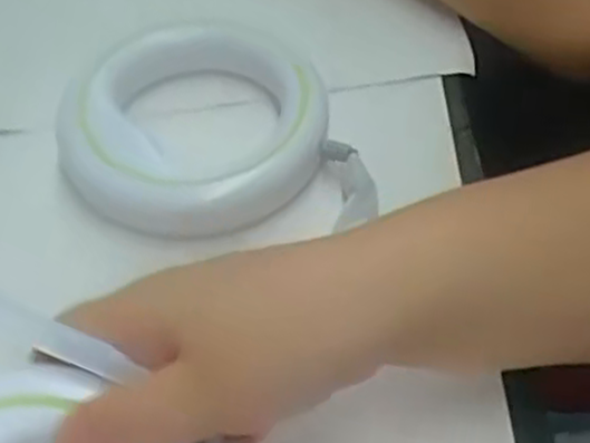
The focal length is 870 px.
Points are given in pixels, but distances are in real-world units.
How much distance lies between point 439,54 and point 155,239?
0.193 metres

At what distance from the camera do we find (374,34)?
493 mm

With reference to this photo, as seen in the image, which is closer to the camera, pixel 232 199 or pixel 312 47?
pixel 232 199

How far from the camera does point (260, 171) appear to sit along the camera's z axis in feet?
1.343

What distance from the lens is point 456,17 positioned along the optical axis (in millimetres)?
497

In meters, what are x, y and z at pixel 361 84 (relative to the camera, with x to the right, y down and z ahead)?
(0.035, -0.073, 0.471)

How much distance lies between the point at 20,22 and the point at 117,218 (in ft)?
0.685

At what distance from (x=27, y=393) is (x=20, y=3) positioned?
34.7cm

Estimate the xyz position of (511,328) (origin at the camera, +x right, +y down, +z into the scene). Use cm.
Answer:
(7.5, 3.7, 30.9)

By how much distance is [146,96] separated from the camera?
444 millimetres

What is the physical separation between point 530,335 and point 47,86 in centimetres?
35.1

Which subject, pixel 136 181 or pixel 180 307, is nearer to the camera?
pixel 180 307

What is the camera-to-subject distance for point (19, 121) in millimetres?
542

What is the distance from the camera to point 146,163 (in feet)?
1.324

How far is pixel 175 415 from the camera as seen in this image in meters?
0.265

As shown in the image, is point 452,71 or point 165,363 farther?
point 452,71

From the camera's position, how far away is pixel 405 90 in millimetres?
477

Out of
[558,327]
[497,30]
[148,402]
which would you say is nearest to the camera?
[148,402]

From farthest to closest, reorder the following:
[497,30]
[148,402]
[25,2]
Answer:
[25,2] > [497,30] > [148,402]

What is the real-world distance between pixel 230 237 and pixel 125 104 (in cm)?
9.0

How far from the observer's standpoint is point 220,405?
268 millimetres

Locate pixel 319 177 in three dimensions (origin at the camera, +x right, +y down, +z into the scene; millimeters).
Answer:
(12, -22, 435)

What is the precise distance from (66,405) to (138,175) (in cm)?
14.7
